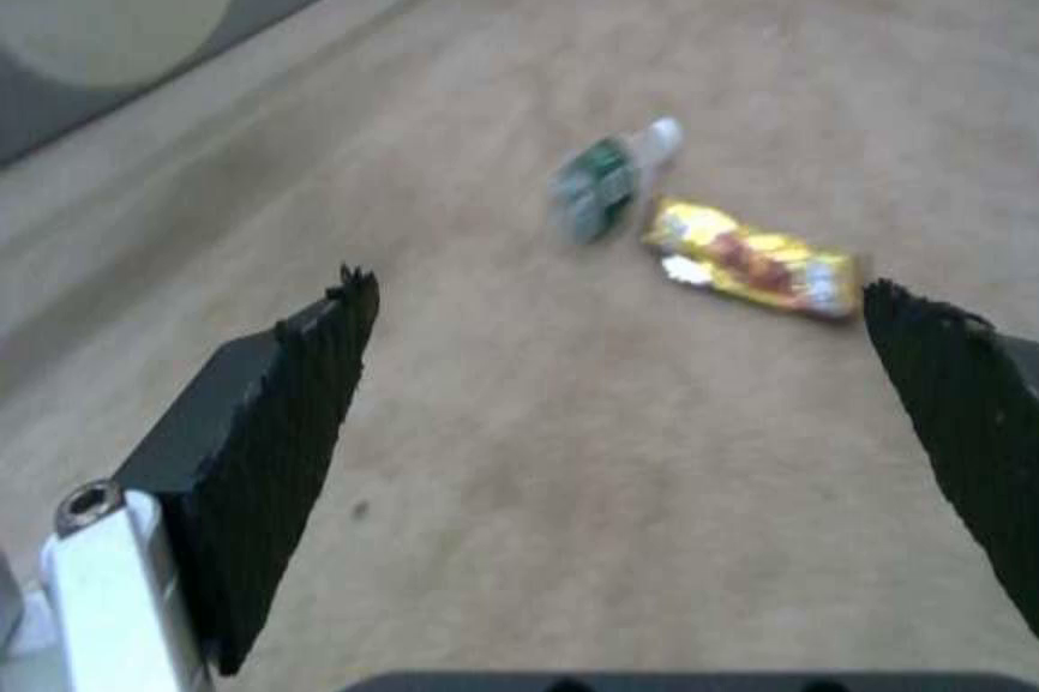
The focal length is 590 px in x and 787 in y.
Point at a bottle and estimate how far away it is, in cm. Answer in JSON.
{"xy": [613, 174], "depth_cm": 57.0}
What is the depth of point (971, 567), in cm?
39.1
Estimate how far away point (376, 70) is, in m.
0.836
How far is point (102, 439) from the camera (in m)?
0.474
